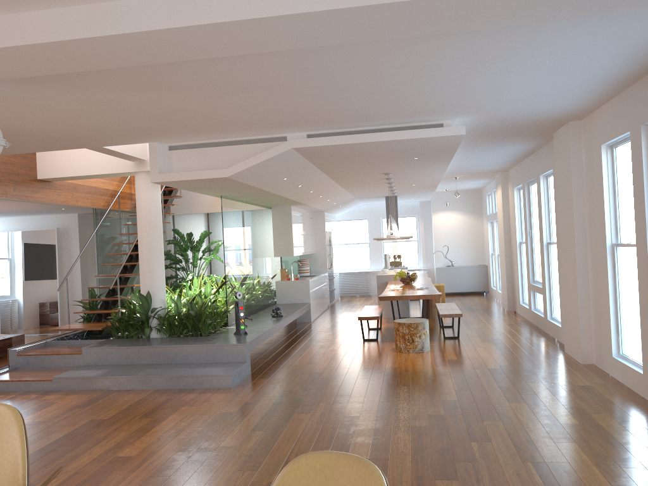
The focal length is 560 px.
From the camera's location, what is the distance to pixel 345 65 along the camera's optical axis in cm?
386

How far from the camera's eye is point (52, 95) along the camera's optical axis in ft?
13.8

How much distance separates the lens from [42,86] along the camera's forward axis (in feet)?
13.1

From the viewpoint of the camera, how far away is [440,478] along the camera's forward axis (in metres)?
3.48

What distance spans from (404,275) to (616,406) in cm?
530

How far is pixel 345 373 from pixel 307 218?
6570 millimetres

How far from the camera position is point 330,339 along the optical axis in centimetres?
873

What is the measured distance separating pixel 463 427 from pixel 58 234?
9351 mm

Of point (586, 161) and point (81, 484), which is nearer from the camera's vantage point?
point (81, 484)

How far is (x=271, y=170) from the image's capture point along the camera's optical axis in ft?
21.8

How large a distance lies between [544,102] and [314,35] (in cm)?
306

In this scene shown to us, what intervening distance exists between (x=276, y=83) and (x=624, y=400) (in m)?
3.96

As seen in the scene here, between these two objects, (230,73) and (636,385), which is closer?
(230,73)

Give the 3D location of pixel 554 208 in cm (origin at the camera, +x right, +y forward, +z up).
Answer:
(329, 803, 49)

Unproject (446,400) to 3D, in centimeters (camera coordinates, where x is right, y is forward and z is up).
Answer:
(112, 513, -144)

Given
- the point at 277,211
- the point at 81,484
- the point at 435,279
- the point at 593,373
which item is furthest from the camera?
the point at 435,279

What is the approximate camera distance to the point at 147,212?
7.44 metres

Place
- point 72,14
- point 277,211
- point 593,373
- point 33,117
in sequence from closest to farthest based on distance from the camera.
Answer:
1. point 72,14
2. point 33,117
3. point 593,373
4. point 277,211

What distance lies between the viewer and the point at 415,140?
5924 millimetres

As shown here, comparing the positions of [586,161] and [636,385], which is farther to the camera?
[586,161]

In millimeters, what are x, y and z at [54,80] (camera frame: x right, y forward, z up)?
(-1854, 3865, 1118)

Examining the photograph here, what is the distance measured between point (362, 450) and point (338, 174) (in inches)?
203

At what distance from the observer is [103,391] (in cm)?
615
